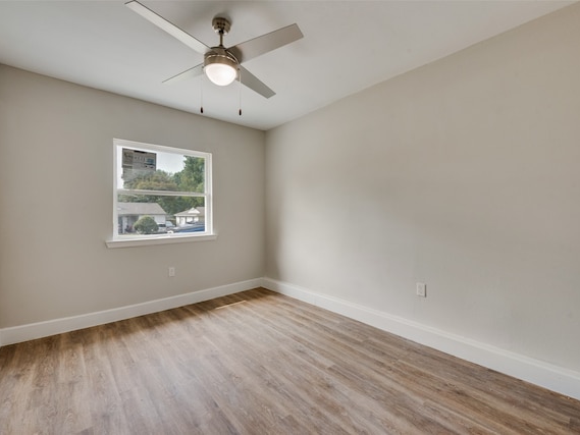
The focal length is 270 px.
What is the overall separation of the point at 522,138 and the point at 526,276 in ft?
3.25

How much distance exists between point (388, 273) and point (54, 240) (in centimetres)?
332

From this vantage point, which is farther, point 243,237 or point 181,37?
point 243,237

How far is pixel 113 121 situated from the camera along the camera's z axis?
2831 millimetres

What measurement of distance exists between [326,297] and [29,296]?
3.05 metres

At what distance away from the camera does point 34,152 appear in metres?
2.40

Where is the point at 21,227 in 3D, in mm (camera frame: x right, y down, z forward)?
(-2475, 94, 2346)

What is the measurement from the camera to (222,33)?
70.9 inches

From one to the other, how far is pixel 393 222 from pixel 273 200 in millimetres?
1950

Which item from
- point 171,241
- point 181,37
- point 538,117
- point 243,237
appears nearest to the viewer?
point 181,37

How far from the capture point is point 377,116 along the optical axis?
284 cm

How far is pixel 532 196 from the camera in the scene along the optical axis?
77.9 inches

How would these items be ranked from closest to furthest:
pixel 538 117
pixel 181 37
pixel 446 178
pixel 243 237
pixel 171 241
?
pixel 181 37
pixel 538 117
pixel 446 178
pixel 171 241
pixel 243 237

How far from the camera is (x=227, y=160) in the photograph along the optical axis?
3842mm

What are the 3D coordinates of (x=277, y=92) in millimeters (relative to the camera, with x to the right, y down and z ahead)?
(-140, -1371, 2928)

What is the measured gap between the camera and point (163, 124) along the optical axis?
320cm

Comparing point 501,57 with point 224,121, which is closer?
point 501,57

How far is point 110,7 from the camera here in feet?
5.47

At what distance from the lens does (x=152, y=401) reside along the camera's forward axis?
1669 mm

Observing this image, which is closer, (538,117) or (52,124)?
(538,117)

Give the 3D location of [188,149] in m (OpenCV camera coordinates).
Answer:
(-1.33, -0.89, 3.43)

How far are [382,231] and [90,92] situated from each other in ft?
11.0

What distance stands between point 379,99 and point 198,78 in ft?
6.02
